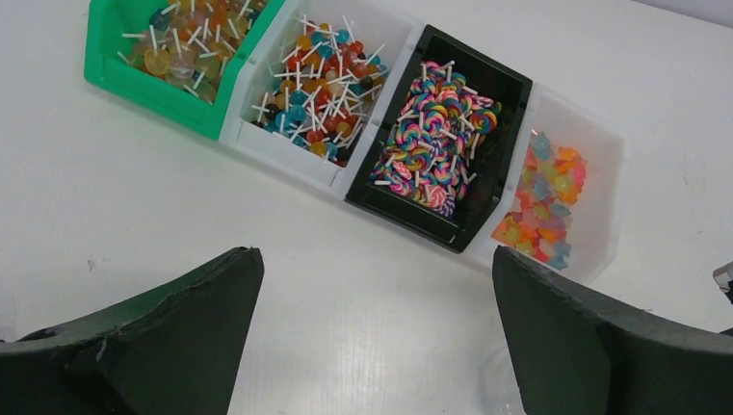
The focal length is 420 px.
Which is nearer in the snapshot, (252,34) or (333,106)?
(252,34)

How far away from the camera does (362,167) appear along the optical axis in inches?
14.14

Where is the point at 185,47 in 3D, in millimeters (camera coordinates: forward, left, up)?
(381, 164, 145)

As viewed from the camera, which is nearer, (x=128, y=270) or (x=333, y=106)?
(x=128, y=270)

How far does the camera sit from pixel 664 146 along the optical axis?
0.53 m

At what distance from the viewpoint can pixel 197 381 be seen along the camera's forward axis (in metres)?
0.10

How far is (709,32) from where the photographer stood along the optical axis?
62.6cm

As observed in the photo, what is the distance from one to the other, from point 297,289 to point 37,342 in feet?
1.02

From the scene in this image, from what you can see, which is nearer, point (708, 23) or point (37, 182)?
point (37, 182)

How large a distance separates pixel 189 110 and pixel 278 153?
8.3 centimetres

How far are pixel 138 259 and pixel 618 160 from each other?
17.96 inches

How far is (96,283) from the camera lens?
341 mm

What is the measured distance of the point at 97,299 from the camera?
33.7 cm

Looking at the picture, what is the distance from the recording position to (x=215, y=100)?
0.35 metres

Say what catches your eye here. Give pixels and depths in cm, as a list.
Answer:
- black bin (513, 85): 40.6 cm

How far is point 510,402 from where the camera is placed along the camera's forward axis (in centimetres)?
38.7

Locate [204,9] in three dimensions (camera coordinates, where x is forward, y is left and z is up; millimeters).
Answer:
(396, 153, 188)

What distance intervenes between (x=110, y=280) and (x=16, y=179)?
0.380 ft
